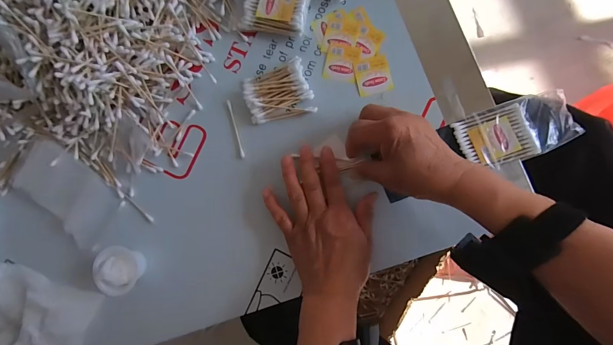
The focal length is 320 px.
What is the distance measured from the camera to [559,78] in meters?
0.731

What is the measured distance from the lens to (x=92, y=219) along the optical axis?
16.25 inches

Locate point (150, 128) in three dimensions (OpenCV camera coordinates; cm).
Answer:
(-19.1, -5.5, 40.9)

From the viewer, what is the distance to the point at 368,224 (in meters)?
0.338

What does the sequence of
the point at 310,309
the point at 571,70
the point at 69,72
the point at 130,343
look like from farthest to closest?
the point at 571,70
the point at 130,343
the point at 69,72
the point at 310,309

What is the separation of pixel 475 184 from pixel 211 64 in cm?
32.8

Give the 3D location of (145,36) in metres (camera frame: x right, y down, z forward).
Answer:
(-0.180, -0.154, 0.374)

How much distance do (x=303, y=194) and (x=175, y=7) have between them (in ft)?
0.890

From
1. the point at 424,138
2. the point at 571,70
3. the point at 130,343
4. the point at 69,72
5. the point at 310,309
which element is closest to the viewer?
the point at 424,138

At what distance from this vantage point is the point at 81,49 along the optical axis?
1.202 feet

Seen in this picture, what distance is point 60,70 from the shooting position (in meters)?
0.361

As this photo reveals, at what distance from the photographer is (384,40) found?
0.367 metres

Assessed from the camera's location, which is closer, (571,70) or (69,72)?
(69,72)

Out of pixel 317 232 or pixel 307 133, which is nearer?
pixel 317 232

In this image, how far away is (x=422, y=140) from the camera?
0.927 feet

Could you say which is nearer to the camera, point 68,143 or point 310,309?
point 310,309

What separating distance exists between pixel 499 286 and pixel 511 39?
735 millimetres

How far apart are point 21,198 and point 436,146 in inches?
19.76

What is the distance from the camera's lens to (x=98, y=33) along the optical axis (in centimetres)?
36.6

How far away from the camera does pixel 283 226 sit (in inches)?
13.92

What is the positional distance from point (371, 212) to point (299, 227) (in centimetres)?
7.9

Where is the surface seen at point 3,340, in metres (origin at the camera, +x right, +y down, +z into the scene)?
(-0.361, 0.201, 0.414)

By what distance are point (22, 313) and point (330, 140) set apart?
0.422 meters
